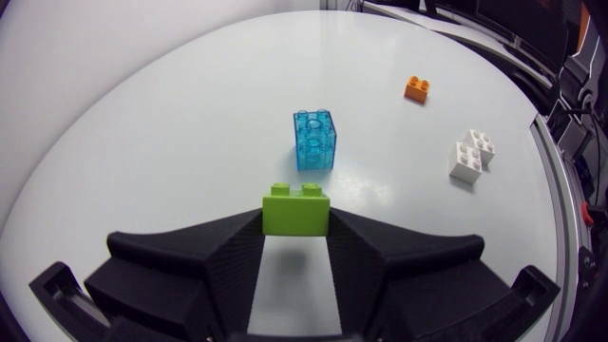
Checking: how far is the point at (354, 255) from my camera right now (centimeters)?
About 6.9 cm
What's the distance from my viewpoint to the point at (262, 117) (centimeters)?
About 24.1 cm
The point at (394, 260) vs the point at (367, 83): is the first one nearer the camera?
Yes
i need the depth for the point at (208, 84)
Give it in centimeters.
About 31.1 cm
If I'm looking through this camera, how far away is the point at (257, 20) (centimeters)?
About 61.9 cm
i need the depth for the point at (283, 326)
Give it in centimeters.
About 10.3 cm
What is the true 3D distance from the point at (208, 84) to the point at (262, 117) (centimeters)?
About 14.0 cm
